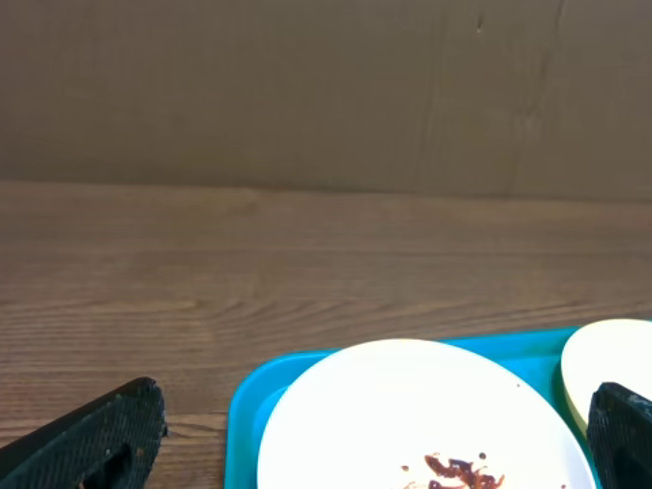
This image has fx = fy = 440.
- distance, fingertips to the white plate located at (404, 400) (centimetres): 22
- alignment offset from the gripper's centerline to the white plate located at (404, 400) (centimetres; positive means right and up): 2, -15
